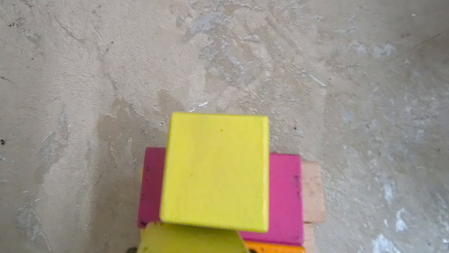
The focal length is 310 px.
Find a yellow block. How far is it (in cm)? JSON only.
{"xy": [215, 182], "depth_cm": 8.6}
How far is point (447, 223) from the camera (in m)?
0.137
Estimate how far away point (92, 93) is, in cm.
18.5
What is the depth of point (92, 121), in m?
0.179
